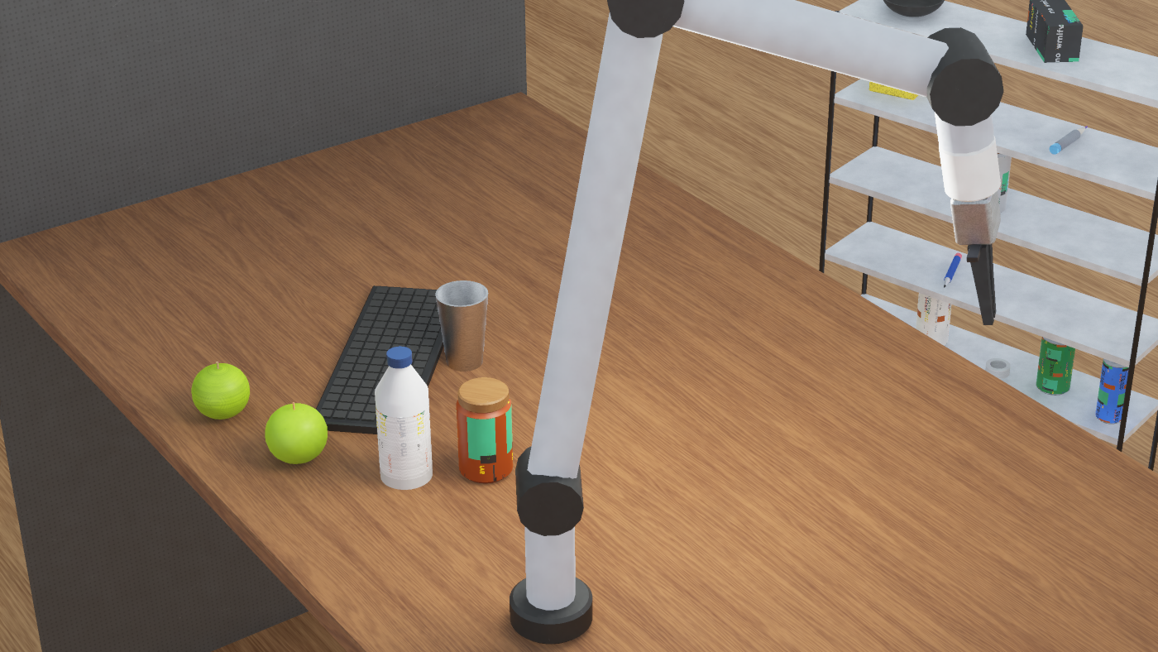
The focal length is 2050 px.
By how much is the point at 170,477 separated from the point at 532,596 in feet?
4.420

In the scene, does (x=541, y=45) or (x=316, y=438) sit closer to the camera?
(x=316, y=438)

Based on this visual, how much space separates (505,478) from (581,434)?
402 millimetres

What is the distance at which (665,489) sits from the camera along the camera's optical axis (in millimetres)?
2516

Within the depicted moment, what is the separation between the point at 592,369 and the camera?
211.2 cm

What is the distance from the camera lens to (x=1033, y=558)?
94.17 inches

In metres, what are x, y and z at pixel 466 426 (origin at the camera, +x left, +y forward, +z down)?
(0.137, 2.489, 0.122)

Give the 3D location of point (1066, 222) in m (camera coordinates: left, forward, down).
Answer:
(-0.928, 3.905, -0.196)

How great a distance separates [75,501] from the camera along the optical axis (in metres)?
3.356

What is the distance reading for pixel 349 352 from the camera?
108.90 inches

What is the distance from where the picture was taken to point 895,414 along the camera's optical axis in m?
2.658

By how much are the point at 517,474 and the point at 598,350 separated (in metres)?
0.196

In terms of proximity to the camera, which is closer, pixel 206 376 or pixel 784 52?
pixel 784 52

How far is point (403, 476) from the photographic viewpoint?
2.509 m

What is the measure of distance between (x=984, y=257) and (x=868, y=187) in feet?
6.534

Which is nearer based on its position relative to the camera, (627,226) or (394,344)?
(394,344)

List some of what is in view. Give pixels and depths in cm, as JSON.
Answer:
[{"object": "keyboard", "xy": [369, 347], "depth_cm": 277.7}, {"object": "bottle", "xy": [403, 424], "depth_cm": 247.0}]

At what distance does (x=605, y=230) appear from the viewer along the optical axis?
202.3cm
